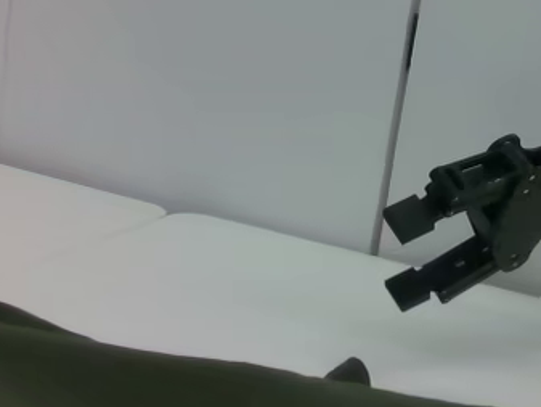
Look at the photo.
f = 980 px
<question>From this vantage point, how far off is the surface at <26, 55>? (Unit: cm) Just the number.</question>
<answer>92.8</answer>
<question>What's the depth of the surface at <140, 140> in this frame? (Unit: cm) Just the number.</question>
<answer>90.0</answer>
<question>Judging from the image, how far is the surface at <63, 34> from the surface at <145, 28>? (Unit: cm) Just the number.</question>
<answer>8.5</answer>
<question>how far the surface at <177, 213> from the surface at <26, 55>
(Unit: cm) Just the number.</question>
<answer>21.0</answer>
